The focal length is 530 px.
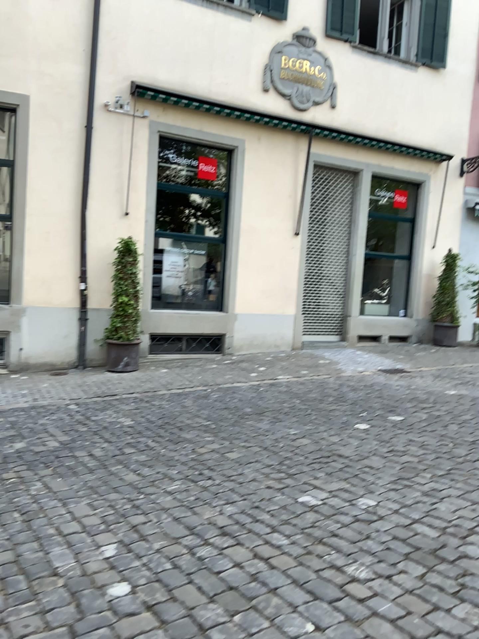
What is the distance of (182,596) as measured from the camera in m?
2.33

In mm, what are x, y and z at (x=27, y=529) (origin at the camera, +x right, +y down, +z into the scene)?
(-1223, 1213, 3029)

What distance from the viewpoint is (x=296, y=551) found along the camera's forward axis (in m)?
2.70

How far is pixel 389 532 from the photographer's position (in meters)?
2.91

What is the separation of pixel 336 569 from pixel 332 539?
0.99ft

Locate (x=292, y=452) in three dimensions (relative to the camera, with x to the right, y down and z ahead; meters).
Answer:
(0.42, 1.11, 4.37)

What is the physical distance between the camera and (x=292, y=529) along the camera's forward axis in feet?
9.71

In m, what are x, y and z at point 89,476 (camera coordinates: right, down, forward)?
(-1.11, 1.17, 3.87)

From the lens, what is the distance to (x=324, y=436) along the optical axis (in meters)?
4.77

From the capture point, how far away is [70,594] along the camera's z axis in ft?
7.77

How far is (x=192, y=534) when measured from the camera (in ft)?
9.58

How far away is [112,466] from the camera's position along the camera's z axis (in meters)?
4.08

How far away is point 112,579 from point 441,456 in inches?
110

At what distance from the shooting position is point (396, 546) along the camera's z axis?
2738 millimetres
